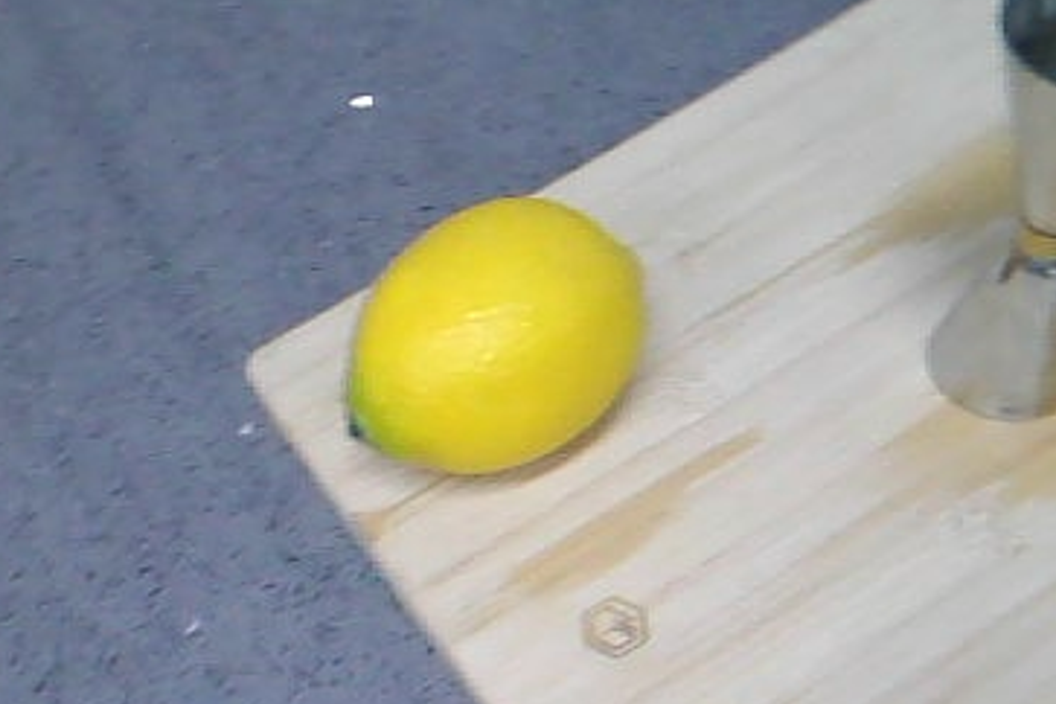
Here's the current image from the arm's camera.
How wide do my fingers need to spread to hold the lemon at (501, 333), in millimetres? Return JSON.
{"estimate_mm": 70}

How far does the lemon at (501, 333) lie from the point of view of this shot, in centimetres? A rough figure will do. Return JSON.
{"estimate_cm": 35}

